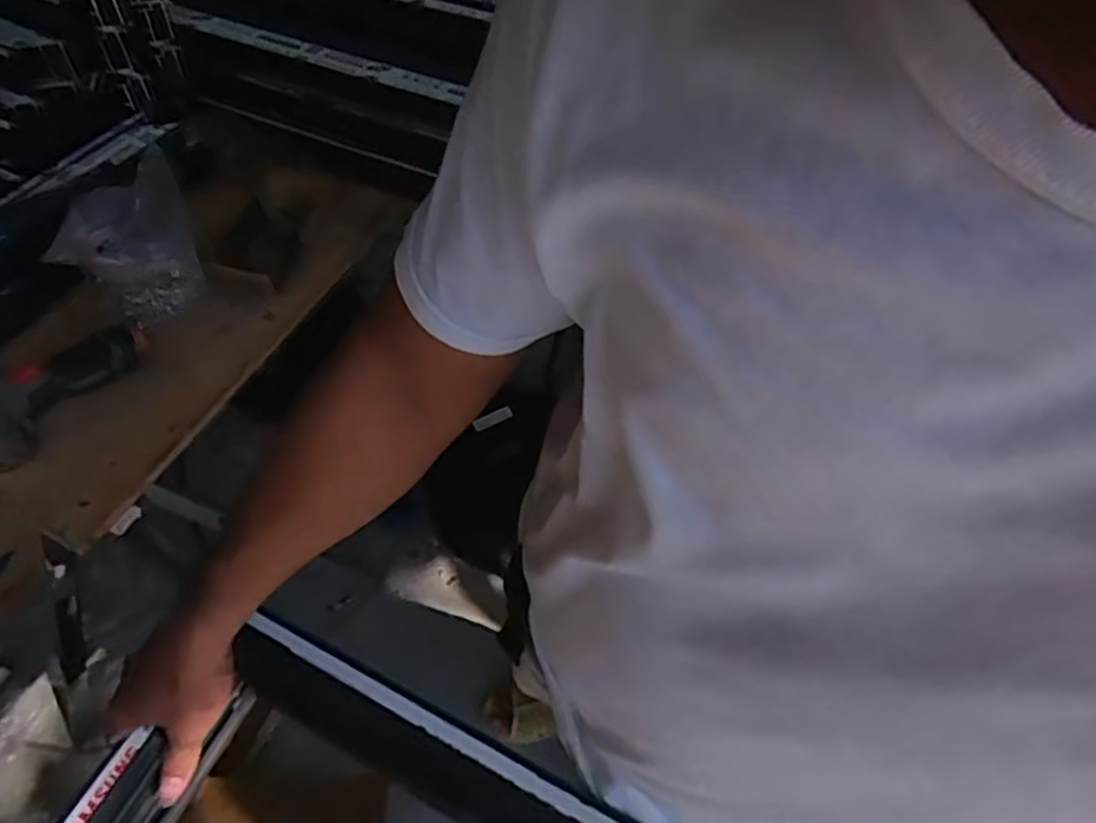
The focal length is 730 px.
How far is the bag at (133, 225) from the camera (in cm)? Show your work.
Edges: (42, 259), (172, 167)
Real size ≈ 18.1 cm
Apparent size = sqrt((172 - 42)^2 + (259 - 167)^2) = 159 px
Depth = focal length * real size / apparent size = 730 * 18.1 / 159 = 83.1 cm
